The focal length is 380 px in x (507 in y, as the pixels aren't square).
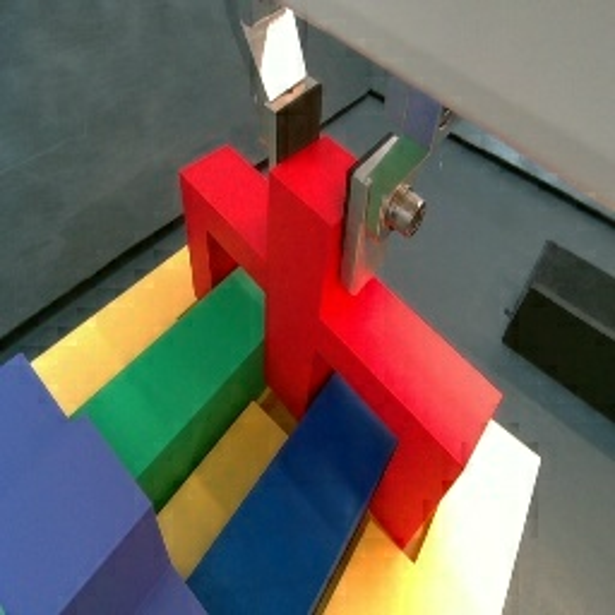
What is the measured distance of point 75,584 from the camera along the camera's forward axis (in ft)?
0.268

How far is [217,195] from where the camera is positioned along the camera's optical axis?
0.553 feet

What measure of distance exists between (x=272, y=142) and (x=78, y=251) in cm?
23.6

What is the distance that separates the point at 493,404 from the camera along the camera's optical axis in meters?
0.127

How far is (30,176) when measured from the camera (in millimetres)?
275

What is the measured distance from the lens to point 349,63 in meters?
0.521

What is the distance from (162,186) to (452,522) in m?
0.303

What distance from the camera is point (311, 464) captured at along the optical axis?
15.0cm

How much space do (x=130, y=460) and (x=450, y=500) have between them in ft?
0.469

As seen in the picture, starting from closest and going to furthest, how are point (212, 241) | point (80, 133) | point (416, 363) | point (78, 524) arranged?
point (78, 524) → point (416, 363) → point (212, 241) → point (80, 133)

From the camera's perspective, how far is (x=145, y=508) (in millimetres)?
92

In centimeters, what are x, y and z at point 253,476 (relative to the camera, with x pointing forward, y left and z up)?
(17.4, 2.2, -5.8)

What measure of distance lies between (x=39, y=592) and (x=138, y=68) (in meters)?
0.337

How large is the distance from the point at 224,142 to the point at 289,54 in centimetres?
28.7

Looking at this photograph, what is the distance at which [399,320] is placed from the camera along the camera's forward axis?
14.3 cm

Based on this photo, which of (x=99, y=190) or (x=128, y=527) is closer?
(x=128, y=527)

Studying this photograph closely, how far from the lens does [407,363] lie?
132 mm

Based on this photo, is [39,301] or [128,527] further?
[39,301]

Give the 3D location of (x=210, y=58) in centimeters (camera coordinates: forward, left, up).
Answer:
(37.9, 9.1, 19.1)

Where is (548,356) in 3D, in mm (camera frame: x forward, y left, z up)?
(291, -194, -27)

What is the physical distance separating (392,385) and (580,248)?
0.390 meters

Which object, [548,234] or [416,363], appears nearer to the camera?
[416,363]

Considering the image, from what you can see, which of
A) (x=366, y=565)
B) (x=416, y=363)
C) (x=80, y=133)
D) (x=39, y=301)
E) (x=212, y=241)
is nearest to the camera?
(x=416, y=363)
